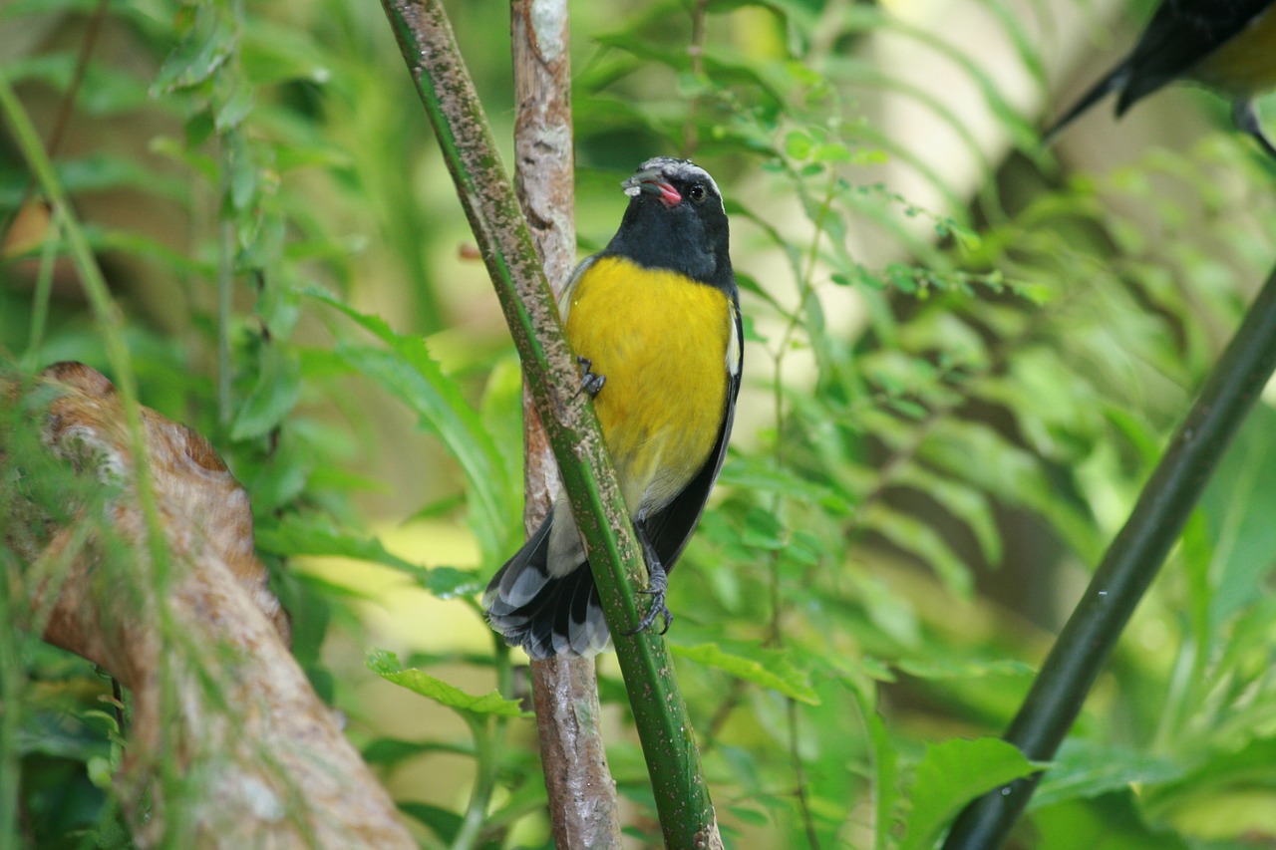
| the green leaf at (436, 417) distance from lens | 13 in |
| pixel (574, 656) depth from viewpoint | 12 in |
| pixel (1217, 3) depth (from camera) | 17 in |
